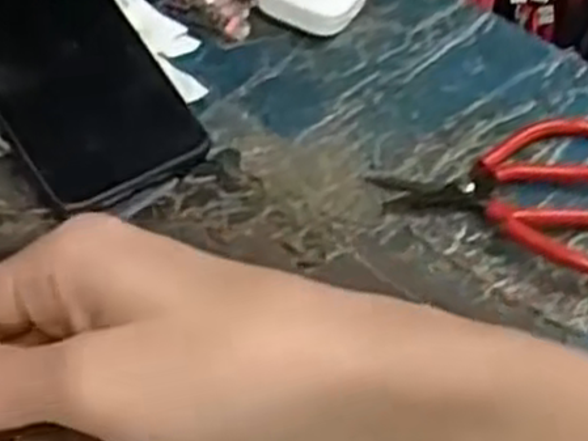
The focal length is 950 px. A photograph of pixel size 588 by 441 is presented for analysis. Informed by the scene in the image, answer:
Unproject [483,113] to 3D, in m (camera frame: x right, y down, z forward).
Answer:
(0.089, -0.051, 0.455)

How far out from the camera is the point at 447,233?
15.66 inches

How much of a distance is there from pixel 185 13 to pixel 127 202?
12.9 centimetres

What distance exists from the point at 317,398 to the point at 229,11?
0.930 feet

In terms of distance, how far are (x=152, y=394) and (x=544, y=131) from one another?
0.829 ft

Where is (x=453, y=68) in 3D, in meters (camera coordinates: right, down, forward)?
(0.079, -0.075, 0.476)

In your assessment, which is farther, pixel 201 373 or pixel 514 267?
pixel 514 267

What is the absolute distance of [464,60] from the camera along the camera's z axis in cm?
48.1

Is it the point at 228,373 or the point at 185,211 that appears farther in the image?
the point at 185,211

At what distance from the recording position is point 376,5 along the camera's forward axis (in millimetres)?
510

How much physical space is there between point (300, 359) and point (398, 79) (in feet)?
0.836

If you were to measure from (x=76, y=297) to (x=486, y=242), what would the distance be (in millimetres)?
203

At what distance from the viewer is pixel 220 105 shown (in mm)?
433

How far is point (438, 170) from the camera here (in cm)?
42.3

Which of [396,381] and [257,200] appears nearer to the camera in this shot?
[396,381]

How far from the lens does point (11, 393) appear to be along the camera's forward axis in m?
0.240

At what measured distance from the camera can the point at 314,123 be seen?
43.4 centimetres

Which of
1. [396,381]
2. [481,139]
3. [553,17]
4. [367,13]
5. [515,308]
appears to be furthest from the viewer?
[553,17]

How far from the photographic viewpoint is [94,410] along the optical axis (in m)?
0.231

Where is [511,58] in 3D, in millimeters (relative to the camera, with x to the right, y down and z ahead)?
(110, -82, 488)

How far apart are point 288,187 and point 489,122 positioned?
4.29 inches

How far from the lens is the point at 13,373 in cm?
23.9

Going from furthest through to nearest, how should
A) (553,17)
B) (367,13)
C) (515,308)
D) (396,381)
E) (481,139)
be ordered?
1. (553,17)
2. (367,13)
3. (481,139)
4. (515,308)
5. (396,381)
